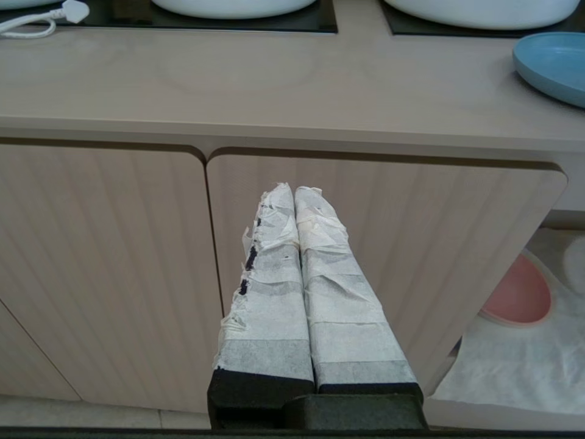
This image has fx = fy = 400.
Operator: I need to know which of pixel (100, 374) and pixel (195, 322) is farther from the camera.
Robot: pixel (100, 374)
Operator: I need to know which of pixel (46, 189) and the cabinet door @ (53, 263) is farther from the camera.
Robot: the cabinet door @ (53, 263)
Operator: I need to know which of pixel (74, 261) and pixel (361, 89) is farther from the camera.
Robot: pixel (74, 261)
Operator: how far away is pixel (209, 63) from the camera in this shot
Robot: approximately 53.0 cm
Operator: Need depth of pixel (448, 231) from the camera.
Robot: approximately 51.4 cm
